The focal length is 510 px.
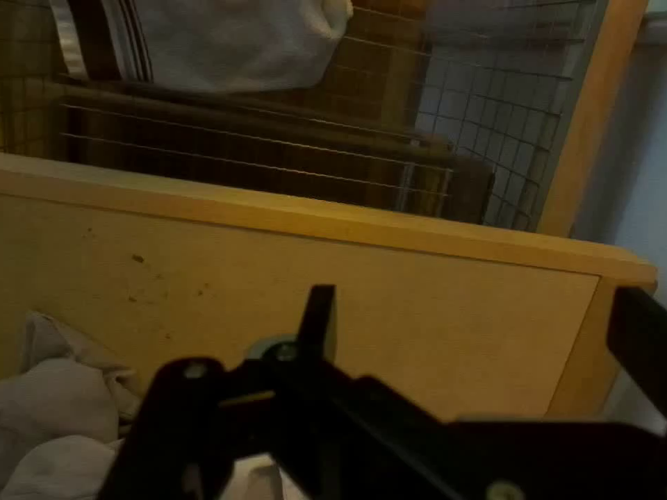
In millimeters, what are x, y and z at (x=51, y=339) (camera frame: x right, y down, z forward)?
(-181, 58, 344)

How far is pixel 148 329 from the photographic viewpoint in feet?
1.18

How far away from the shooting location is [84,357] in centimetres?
34.6

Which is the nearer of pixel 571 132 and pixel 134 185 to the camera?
pixel 134 185

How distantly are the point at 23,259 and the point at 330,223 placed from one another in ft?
0.63

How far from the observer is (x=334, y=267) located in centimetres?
34.9

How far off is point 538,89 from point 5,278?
51.7cm

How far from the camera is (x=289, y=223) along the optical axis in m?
0.33

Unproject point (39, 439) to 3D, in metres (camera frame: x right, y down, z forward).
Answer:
(-0.176, 0.114, 0.321)

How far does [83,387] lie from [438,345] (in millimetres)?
240

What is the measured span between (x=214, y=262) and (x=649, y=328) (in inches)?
10.53

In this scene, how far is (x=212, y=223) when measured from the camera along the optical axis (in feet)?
1.09

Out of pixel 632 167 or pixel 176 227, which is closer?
pixel 176 227

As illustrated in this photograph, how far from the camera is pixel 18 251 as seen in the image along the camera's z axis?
0.33 m

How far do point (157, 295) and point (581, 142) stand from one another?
0.38m

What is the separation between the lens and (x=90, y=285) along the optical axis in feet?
1.13

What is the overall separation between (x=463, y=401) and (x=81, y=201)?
12.17 inches

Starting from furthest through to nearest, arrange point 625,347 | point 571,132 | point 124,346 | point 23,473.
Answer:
1. point 571,132
2. point 124,346
3. point 23,473
4. point 625,347

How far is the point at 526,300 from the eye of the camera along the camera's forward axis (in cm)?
36.8

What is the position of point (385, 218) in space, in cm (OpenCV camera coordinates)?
(3.6, -2.2, 34.7)

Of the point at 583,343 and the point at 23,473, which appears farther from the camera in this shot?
the point at 583,343

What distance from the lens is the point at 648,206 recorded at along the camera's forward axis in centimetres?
45.9

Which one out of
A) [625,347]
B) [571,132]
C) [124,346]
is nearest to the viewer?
[625,347]
